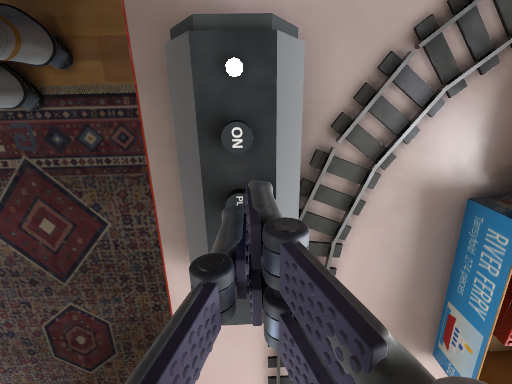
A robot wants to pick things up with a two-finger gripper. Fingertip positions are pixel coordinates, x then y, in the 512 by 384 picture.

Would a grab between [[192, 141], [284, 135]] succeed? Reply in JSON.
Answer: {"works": true}

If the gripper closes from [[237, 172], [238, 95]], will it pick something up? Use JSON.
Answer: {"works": true}

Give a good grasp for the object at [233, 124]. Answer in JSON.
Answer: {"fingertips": [[203, 131], [272, 141]]}

